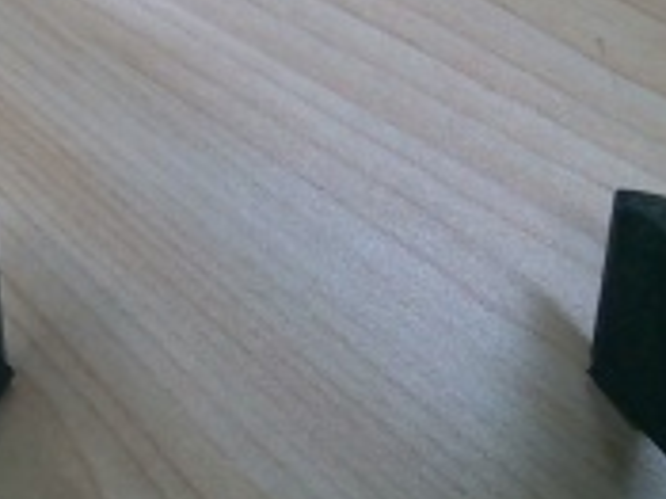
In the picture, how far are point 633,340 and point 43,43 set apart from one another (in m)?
0.090

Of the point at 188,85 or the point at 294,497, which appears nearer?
the point at 294,497

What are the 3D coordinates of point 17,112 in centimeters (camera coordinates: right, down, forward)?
(-4.6, -2.0, 11.5)

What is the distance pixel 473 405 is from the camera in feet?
0.348

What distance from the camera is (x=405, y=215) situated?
11.6 centimetres

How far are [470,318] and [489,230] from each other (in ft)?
0.044

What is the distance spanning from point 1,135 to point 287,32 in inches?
1.81

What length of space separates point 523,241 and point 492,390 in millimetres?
22

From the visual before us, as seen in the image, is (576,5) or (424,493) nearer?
(424,493)

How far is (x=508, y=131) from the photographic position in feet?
0.406

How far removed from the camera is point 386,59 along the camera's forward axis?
5.00 inches

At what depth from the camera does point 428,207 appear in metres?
0.117

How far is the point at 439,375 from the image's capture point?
0.107m

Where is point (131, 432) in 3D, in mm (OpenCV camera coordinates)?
(-24, 22, 99)

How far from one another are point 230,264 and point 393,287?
22mm

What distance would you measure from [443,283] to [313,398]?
2.3 centimetres

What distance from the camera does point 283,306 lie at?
10.8cm

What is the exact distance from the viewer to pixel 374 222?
0.377 ft

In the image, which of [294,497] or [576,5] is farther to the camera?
[576,5]

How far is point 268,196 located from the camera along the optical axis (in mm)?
115

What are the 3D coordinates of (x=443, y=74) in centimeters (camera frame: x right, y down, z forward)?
(1.6, -2.7, 12.7)
